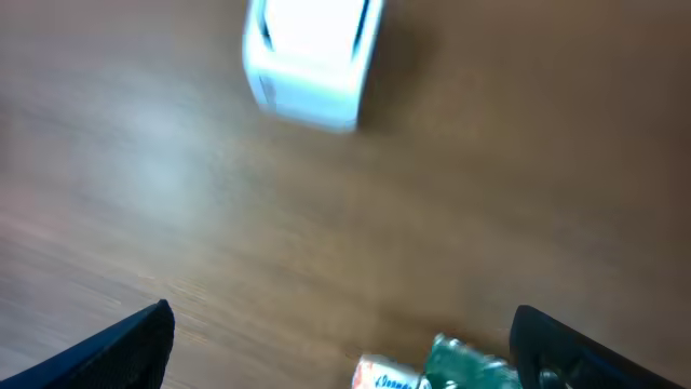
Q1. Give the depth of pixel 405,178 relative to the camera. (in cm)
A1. It's 28.7 cm away.

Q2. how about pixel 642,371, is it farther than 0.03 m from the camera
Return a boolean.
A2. True

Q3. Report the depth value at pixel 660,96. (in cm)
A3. Maybe 29.0 cm.

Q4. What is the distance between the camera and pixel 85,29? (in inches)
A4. Looks like 12.7 in.

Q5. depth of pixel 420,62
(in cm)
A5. About 30.4 cm.

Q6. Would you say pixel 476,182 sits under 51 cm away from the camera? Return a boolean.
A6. True

